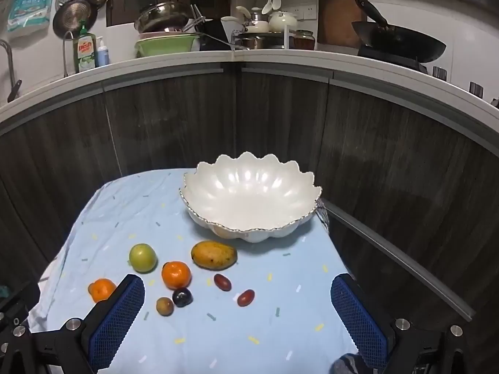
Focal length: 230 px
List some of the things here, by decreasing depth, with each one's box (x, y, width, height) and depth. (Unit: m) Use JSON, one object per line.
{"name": "green plastic basin", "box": [135, 34, 64, 22], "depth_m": 0.741}
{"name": "dish soap bottle", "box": [73, 22, 24, 51], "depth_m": 0.624}
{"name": "white scalloped bowl", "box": [180, 152, 142, 91], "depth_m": 0.523}
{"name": "yellow mango", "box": [191, 240, 46, 30], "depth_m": 0.354}
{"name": "green apple", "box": [129, 243, 29, 30], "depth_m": 0.341}
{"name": "orange tangerine", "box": [162, 261, 29, 29], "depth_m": 0.321}
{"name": "small brown fruit", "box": [156, 297, 18, 19], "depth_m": 0.286}
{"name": "orange tangerine", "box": [88, 278, 28, 25], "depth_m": 0.280}

